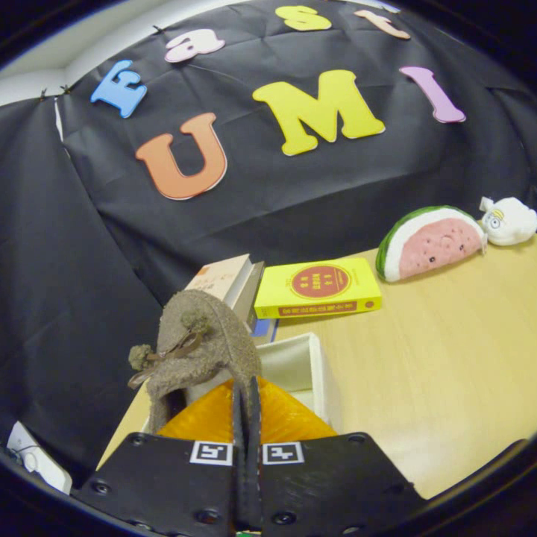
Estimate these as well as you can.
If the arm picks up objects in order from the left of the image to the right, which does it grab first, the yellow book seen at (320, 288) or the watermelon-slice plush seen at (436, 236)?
the yellow book
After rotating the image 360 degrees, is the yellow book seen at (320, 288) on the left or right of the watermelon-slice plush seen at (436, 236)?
left
